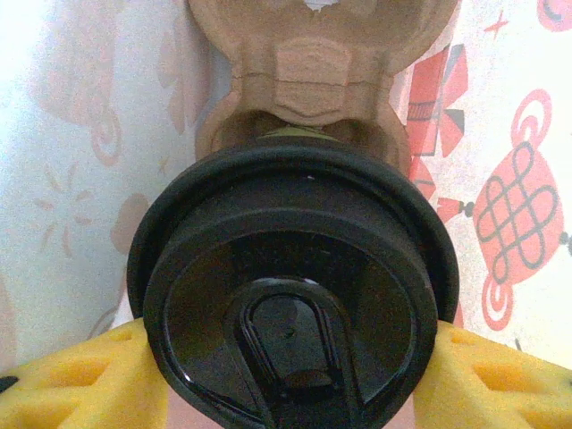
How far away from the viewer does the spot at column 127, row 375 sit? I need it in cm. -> Roughly 7.0 cm
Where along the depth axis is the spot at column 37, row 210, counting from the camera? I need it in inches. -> Roughly 2.7 in
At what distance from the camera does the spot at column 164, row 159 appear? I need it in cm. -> Roughly 12.8 cm
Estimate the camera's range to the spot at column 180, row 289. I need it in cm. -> Roughly 7.8 cm
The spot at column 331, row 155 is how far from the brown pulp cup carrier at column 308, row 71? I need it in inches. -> Roughly 3.3 in
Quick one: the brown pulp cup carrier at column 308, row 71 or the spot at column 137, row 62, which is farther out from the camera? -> The brown pulp cup carrier at column 308, row 71
